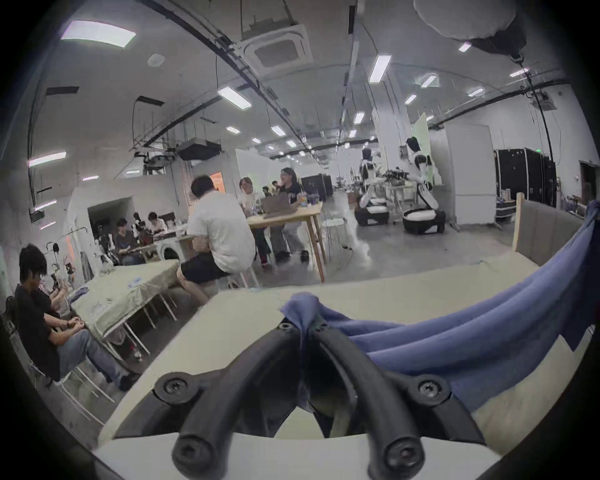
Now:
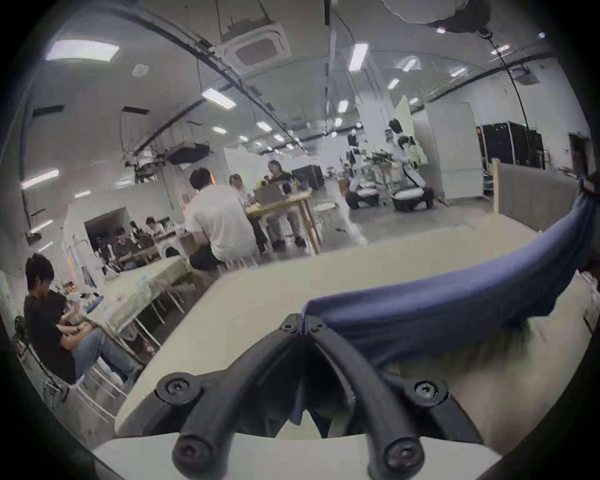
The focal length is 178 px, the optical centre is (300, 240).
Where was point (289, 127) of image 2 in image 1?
[303, 134]
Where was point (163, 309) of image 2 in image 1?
[156, 313]
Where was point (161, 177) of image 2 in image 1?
[170, 172]
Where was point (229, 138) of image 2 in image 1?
[241, 139]
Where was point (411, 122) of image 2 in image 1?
[429, 141]
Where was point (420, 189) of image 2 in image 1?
[432, 212]
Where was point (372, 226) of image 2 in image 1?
[380, 246]
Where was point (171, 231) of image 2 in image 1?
[171, 231]
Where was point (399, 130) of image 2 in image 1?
[417, 149]
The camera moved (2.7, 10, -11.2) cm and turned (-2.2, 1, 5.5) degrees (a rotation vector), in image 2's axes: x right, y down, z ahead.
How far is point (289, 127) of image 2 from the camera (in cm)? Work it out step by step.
Same point in image 1: (303, 134)
Lens distortion: too large to triangulate
Depth by eye ~ 683.1 cm
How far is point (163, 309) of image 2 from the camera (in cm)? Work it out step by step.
Same point in image 1: (156, 313)
Lens distortion: too large to triangulate
Depth by eye ~ 160.6 cm
